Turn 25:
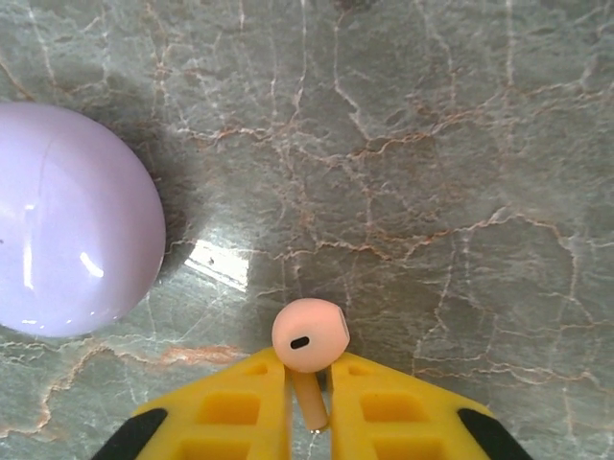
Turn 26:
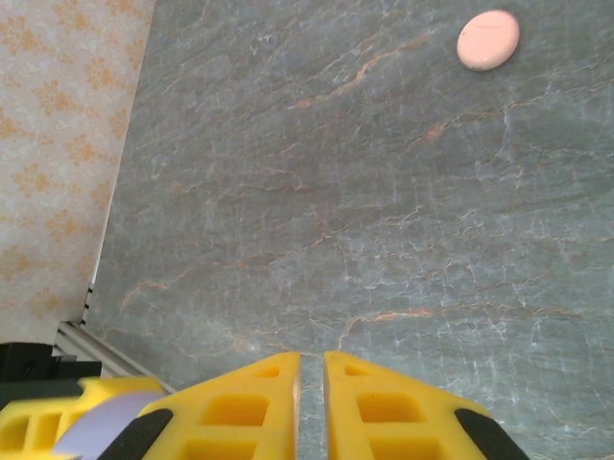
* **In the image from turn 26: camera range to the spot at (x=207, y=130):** 53.7 centimeters.
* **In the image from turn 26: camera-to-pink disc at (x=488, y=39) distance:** 31.8 centimeters.
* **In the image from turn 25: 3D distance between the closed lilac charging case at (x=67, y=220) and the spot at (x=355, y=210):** 5.6 centimeters.
